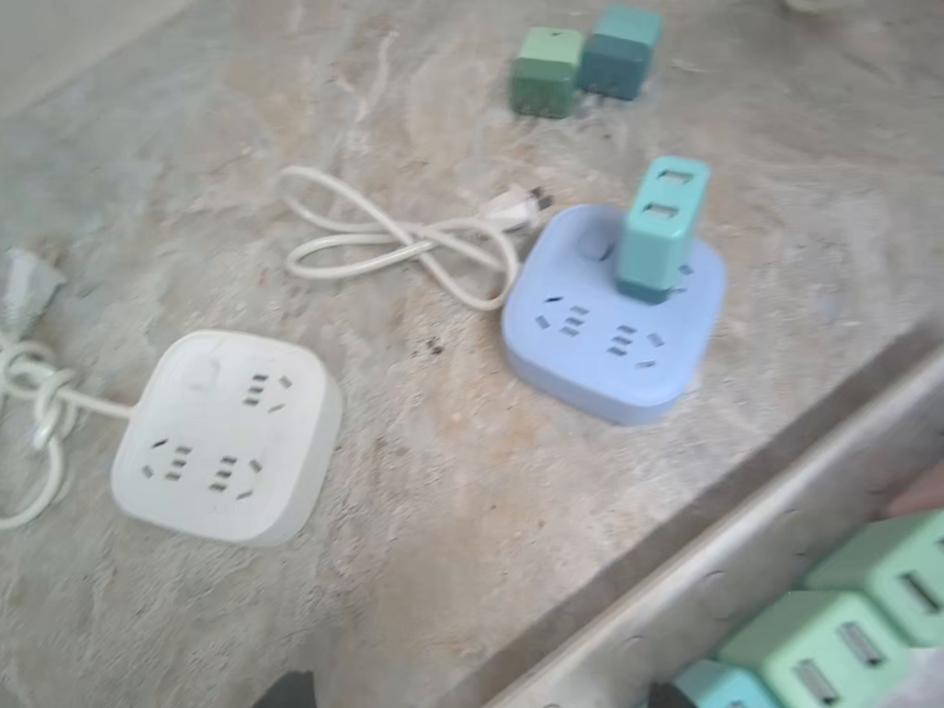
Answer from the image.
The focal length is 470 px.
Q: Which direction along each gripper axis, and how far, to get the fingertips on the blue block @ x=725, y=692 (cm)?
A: It's 7.5 centimeters to the right, 4.3 centimeters down and 3.1 centimeters forward.
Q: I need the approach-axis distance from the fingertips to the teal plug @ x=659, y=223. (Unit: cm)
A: Roughly 14.9 centimeters.
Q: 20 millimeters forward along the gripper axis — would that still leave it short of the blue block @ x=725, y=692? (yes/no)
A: yes
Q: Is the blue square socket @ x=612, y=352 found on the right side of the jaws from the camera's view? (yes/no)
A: yes
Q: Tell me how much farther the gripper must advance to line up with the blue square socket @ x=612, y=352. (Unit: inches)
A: Around 6.2 inches to go.
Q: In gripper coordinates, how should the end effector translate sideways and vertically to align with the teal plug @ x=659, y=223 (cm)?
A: To center the teal plug @ x=659, y=223 on the tool axis, the gripper moves 7.8 centimeters to the right and 6.9 centimeters up.
